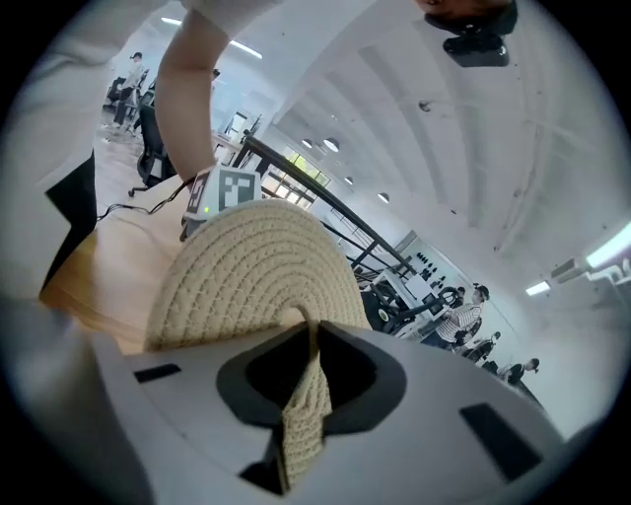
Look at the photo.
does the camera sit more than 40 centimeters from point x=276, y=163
yes

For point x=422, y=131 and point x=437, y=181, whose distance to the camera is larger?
point x=437, y=181

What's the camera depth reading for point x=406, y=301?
roughly 149 centimeters

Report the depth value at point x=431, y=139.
roughly 257 centimeters

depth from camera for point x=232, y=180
roughly 16 centimeters

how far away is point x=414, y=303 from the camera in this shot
roughly 154 centimeters

